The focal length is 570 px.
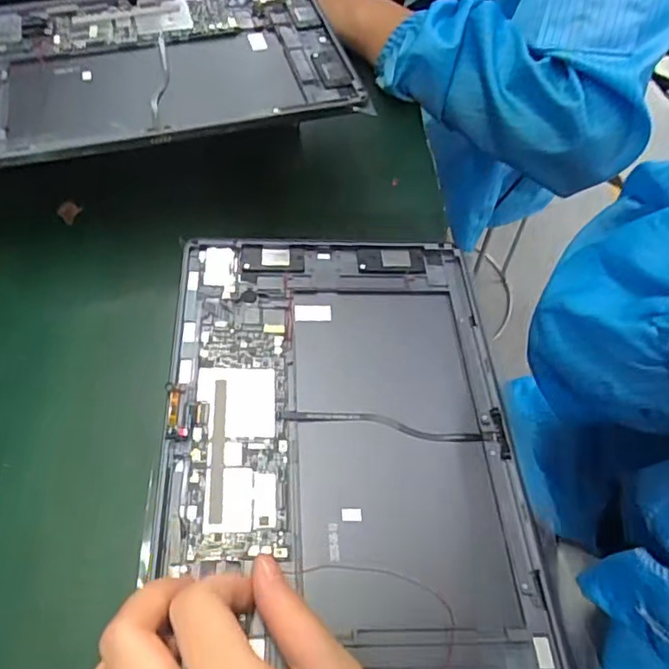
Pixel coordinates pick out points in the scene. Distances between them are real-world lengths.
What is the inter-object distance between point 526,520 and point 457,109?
33.9cm

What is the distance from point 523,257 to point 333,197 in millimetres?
969

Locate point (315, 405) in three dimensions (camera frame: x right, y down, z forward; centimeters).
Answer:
(-1.0, 3.6, 28.8)

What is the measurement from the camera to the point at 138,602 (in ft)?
0.63

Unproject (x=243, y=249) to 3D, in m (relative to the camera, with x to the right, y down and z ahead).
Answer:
(-0.055, -0.050, 0.344)

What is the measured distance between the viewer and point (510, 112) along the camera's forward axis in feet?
1.49

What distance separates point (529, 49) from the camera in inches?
17.14

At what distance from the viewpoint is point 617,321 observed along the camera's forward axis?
0.25 m

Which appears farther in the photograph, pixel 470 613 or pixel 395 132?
pixel 395 132

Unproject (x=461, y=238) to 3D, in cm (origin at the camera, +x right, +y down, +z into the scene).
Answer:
(16.9, -12.8, 79.8)

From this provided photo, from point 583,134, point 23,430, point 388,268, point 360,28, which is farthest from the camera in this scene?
point 360,28

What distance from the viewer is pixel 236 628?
7.16 inches

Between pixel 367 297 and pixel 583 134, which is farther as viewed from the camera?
pixel 583 134

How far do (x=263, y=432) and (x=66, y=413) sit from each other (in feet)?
0.40

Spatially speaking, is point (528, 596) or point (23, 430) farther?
point (23, 430)

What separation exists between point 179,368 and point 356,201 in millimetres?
195

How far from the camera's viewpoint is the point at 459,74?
462 mm

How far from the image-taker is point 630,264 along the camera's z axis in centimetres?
26.0

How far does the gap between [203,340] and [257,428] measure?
61 millimetres

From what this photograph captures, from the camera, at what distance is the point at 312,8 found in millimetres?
416

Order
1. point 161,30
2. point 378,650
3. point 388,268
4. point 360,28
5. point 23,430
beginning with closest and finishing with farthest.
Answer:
point 378,650 → point 23,430 → point 388,268 → point 161,30 → point 360,28

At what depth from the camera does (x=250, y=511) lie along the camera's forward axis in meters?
0.25

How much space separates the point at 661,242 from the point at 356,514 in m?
0.17
